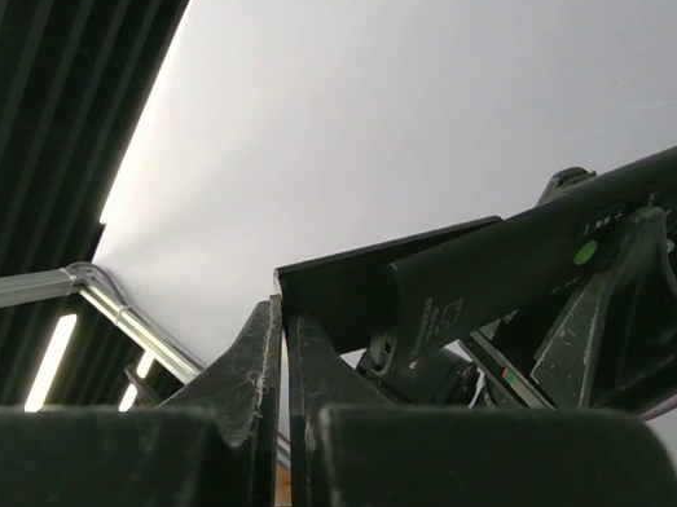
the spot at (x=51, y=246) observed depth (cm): 224.7
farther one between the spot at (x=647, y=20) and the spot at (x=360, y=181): spot at (x=360, y=181)
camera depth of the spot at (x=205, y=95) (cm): 75.8
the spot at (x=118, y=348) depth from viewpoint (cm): 316.7
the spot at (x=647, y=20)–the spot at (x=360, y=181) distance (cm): 33.5
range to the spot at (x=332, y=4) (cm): 67.6
